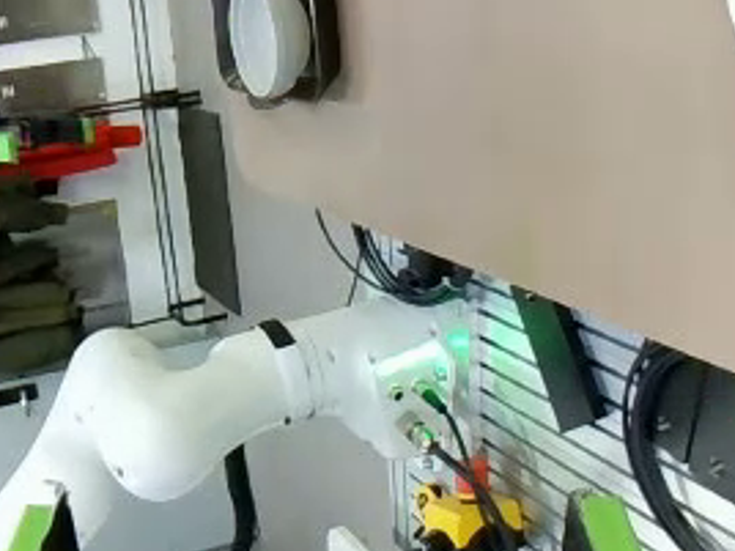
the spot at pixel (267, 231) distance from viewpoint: 3.7 m
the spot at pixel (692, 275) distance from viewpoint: 0.5 m
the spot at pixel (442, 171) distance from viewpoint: 0.7 m
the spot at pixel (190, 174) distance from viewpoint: 4.3 m
